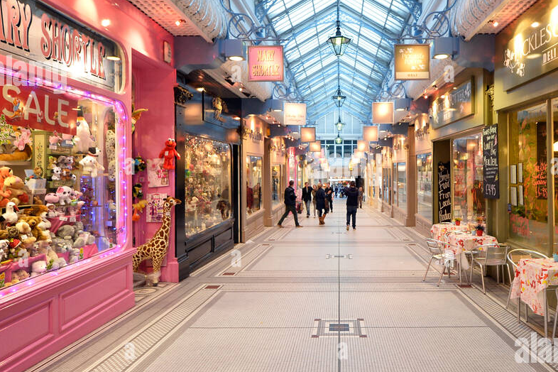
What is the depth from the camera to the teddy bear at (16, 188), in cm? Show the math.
Edge pixels: (10, 175), (25, 204)
True size across the line of sight ≈ 29.6 cm
Apparent size = sqrt((25 - 10)^2 + (204 - 175)^2) = 33 px
Focal length ≈ 470 px
Depth = focal length * true size / apparent size = 470 * 29.6 / 33 = 421.6 cm
